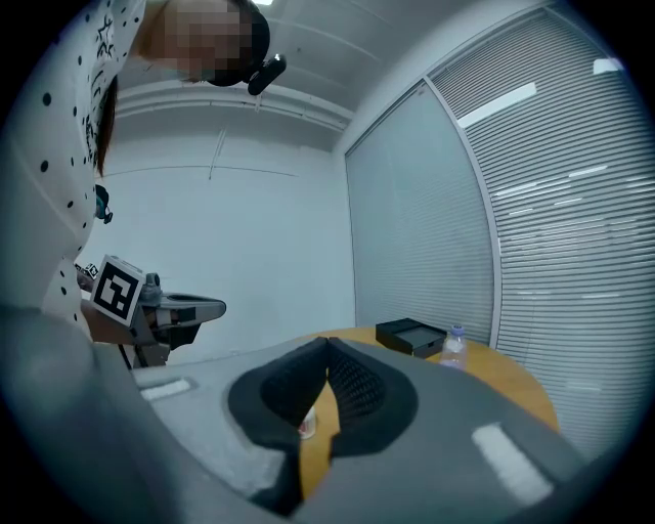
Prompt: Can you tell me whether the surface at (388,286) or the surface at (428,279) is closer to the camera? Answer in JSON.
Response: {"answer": "surface at (428,279)"}

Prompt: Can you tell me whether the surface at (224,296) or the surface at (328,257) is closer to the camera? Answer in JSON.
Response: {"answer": "surface at (224,296)"}

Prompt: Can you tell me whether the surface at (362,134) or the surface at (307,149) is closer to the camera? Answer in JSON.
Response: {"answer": "surface at (362,134)"}

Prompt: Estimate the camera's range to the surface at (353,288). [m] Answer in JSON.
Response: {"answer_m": 1.447}

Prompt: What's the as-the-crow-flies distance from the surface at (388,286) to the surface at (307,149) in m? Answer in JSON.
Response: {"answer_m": 1.791}

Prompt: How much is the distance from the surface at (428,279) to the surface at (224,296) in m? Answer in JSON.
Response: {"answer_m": 1.545}

